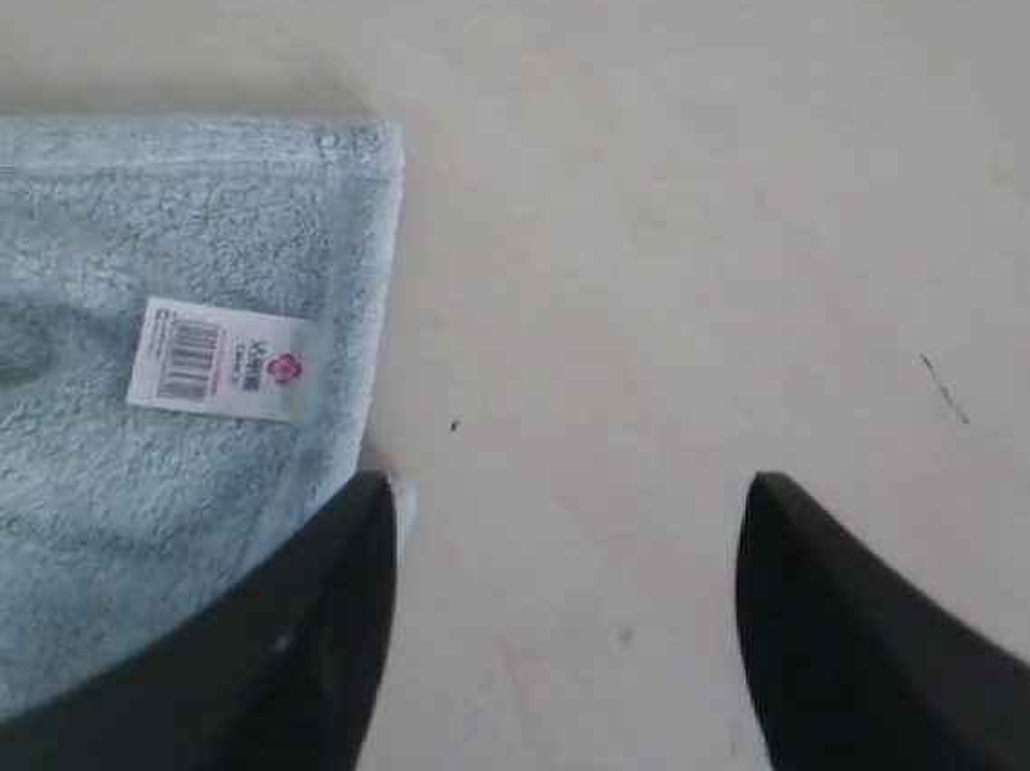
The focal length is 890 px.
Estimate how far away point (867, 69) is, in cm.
29.4
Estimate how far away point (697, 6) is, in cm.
29.9
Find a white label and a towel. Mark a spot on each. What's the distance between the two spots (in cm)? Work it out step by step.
White label: pixel (207, 359), depth ≈ 26.5 cm
Towel: pixel (138, 509), depth ≈ 25.6 cm
Offset in the image plane ≈ 4.5 cm
Depth offset = 26.5 - 25.6 = 0.9 cm
Total distance = sqrt(offset in the image plane^2 + depth offset^2) = sqrt(4.5^2 + 0.9^2) = 4.6 cm
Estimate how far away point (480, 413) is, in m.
0.267
